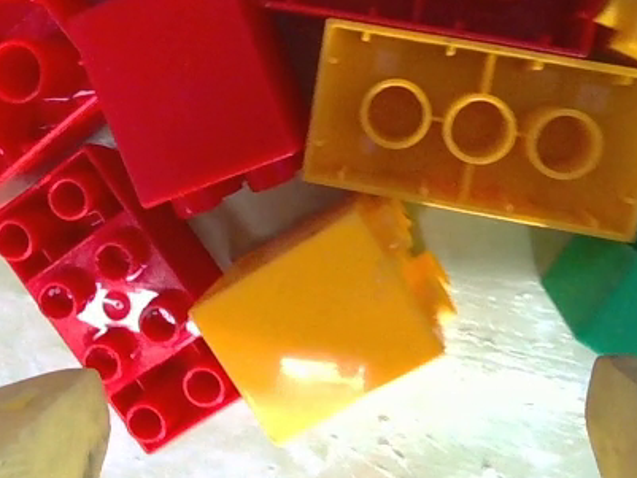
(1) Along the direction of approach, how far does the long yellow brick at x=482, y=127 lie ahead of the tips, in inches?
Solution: 1.6
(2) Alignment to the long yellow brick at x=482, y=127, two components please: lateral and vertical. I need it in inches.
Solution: right by 1.0; up by 1.0
